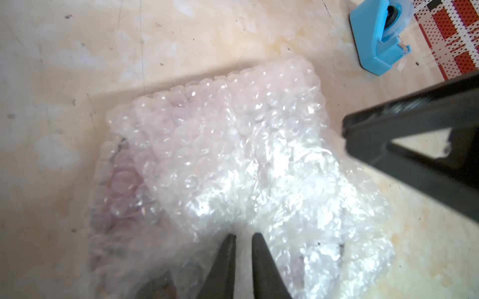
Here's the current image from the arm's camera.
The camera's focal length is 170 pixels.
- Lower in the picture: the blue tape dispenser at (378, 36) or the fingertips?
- In the picture, the fingertips appear lower than the blue tape dispenser at (378, 36).
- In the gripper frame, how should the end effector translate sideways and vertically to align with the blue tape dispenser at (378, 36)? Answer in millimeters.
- Move 188 millimeters right and 112 millimeters up.
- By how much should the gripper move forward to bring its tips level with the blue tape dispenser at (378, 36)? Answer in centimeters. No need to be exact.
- 21 centimeters forward.
